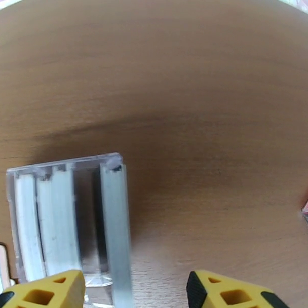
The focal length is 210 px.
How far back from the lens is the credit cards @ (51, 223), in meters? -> It's 0.122 m away.
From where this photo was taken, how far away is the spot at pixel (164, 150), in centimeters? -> Roughly 19.4 cm.
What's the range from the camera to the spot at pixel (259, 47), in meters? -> Maybe 0.219 m.
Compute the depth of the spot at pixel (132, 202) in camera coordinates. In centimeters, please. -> I'd say 18.6 cm.
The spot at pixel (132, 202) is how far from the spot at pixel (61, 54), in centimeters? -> Estimated: 18.2 cm.
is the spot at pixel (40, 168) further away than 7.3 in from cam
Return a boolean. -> false
